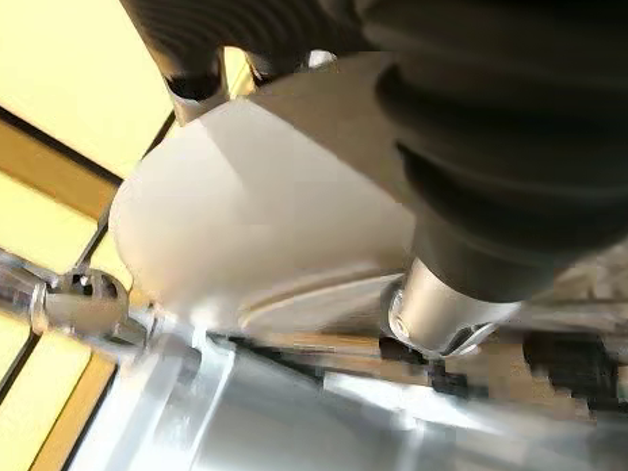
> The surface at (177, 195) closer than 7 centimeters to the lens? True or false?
false
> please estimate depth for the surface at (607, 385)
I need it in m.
0.17 meters
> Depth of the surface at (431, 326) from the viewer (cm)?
10 centimeters
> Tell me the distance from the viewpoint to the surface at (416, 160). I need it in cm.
6 centimeters
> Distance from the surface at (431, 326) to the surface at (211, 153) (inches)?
3 inches
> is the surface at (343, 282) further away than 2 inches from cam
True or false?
true
